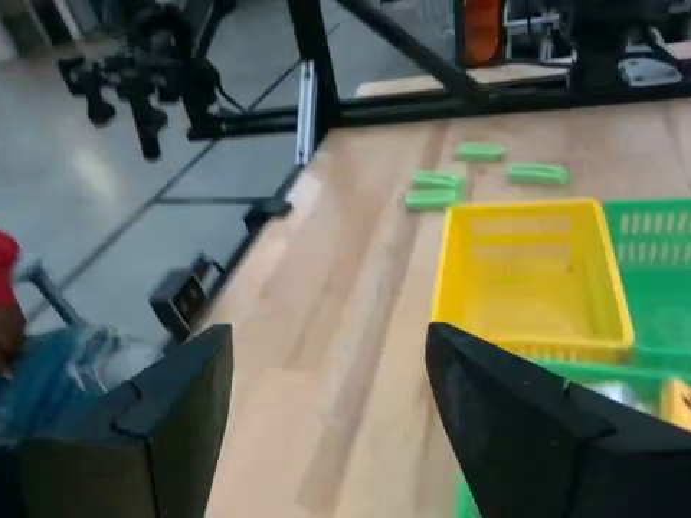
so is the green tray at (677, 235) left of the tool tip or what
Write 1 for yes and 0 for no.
0
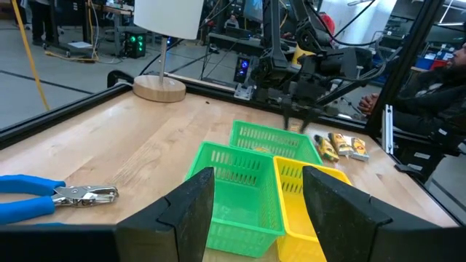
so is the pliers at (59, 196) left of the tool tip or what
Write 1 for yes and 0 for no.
1
